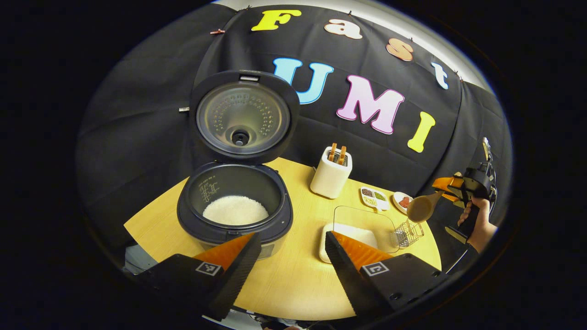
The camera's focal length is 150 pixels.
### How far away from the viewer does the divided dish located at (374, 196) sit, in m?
0.65 meters

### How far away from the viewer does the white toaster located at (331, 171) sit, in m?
0.52 meters

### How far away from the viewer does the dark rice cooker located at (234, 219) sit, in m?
0.32 meters

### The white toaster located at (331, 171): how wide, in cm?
12 centimeters

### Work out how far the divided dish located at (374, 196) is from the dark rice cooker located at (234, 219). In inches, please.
25 inches

